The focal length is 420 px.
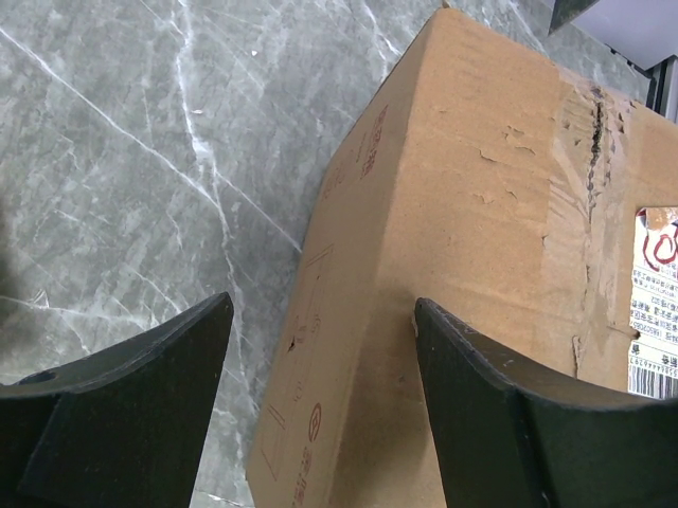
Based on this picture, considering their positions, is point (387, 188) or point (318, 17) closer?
point (387, 188)

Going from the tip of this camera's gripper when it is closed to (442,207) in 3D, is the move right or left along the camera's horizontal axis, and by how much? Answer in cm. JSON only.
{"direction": "right", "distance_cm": 4.7}

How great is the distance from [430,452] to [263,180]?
0.26m

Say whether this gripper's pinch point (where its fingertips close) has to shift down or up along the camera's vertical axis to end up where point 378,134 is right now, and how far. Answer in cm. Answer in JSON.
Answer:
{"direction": "up", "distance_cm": 8.0}

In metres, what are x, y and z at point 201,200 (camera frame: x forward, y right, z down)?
(0.322, -0.106, -0.044)

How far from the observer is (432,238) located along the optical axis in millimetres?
159

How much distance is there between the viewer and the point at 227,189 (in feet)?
1.08

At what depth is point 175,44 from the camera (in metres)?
0.34

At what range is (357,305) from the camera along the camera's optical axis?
0.16 m

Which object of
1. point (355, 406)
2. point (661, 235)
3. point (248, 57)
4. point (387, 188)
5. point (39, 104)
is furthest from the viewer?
point (248, 57)

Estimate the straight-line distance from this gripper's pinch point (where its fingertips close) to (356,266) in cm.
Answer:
3.5

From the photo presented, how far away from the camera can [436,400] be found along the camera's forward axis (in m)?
0.11

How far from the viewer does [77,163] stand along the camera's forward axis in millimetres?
299

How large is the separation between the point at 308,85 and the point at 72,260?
0.783 ft

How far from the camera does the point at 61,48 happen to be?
1.017 ft

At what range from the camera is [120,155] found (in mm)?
309

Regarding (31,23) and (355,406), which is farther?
(31,23)

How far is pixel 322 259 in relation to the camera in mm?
253

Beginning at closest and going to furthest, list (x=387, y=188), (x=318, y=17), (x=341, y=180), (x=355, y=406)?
1. (x=355, y=406)
2. (x=387, y=188)
3. (x=341, y=180)
4. (x=318, y=17)

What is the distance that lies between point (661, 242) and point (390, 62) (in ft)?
0.96

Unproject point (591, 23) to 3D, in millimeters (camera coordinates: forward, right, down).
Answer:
(516, 320, -293)

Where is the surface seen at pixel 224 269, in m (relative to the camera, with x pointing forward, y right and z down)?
(0.318, -0.087, 0.010)

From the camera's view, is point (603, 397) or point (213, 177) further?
point (213, 177)

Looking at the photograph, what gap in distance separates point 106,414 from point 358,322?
9.4 cm

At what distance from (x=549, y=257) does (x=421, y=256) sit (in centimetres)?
6.0

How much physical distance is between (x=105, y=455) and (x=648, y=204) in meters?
0.24

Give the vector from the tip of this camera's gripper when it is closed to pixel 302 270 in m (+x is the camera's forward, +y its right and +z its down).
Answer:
(0.161, -0.020, -0.007)
